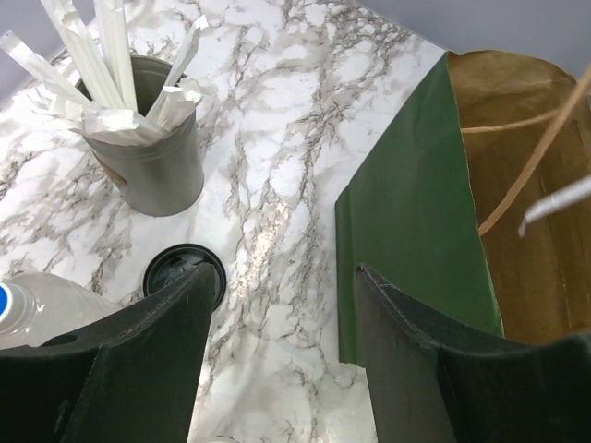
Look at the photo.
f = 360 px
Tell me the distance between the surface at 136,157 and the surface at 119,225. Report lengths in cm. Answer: 14.8 cm
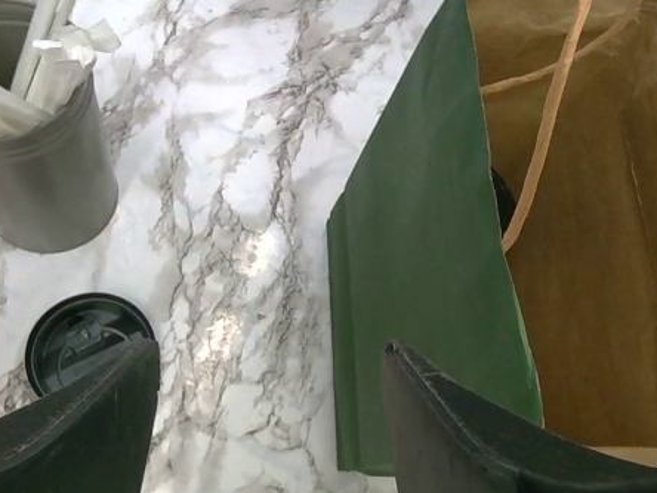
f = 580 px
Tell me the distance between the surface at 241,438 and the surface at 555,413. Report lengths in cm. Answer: 21.9 cm
